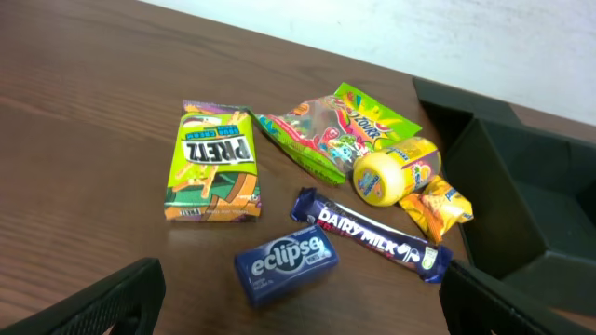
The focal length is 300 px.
Operator: Could you estimate how far point (48, 259) is from the camera?
Robot: Maybe 22.0 centimetres.
Operator: Point (314, 111): more than 17 centimetres from the lens or not? (yes/no)
Robot: Yes.
Operator: Estimate depth: point (576, 119).
Robot: About 63.8 centimetres from the camera.
Operator: What depth would a depth sensor at the camera report for point (488, 225)?
Robot: Depth: 28.9 centimetres.
Operator: What depth does the camera see point (113, 321) at?
Robot: About 7.2 centimetres.
Operator: Along the viewing direction, how far away is point (83, 261)?
Robot: Around 22.4 centimetres.
Operator: How far does point (174, 43) lie from the point of view of this shot?
Robot: About 48.1 centimetres from the camera.
Operator: Can you estimate how far point (314, 111) is from point (488, 225)?
Robot: roughly 22.4 centimetres
